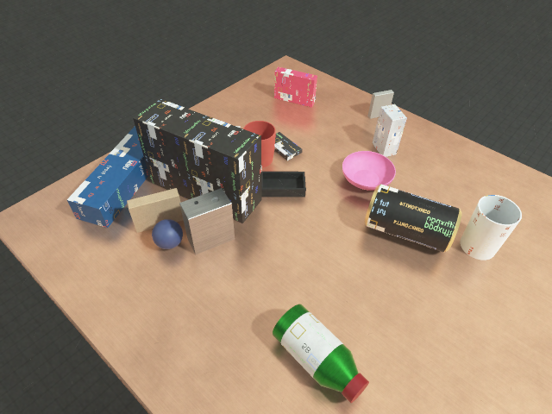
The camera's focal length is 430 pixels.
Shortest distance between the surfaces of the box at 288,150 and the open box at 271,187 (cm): 4.6
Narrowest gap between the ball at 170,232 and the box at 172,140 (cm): 6.3
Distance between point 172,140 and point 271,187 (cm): 18.2
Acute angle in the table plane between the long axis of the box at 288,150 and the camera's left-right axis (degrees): 51
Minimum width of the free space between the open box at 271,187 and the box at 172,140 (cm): 0.5
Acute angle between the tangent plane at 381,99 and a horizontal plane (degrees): 89
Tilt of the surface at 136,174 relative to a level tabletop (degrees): 90
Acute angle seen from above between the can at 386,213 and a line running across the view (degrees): 24
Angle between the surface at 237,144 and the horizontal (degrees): 0
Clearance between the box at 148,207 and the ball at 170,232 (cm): 1.5
